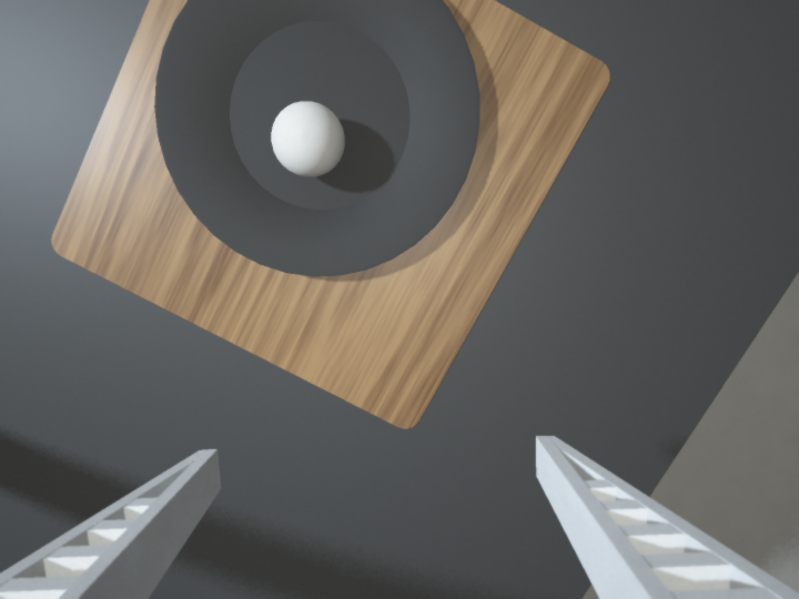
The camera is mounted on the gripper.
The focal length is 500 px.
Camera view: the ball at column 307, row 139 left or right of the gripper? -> Left.
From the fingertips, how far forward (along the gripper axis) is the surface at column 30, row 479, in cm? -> 24.0 cm.
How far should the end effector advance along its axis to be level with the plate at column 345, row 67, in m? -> 0.228 m.
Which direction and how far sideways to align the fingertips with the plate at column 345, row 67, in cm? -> 3.2 cm to the left.
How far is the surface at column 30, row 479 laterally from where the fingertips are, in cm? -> 28.9 cm to the left.
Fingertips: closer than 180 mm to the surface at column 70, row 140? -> No.
